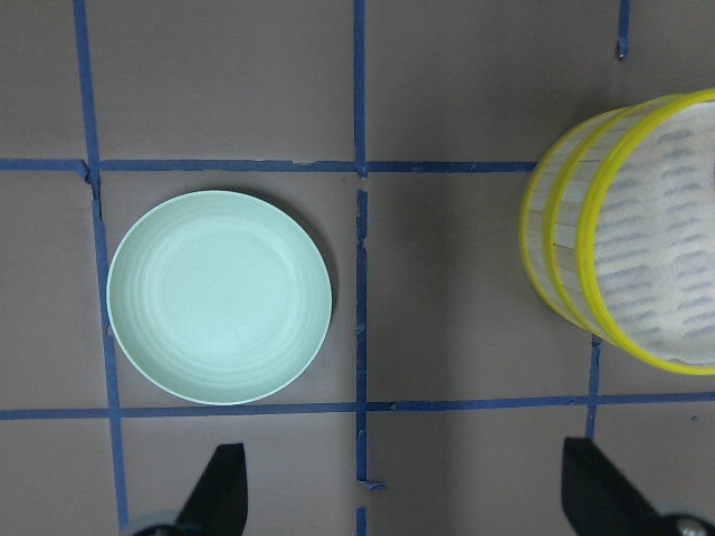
the point at (505, 322) z distance from camera: 52.3 cm.
the point at (209, 332) z-depth: 49.7 cm.
the point at (142, 448) depth estimate: 51.8 cm.
estimated depth of the point at (34, 364): 49.5 cm.
distance camera to the point at (118, 418): 51.1 cm.
depth of the point at (87, 31): 44.9 cm.
sensor-to-point at (458, 264) distance: 50.9 cm.
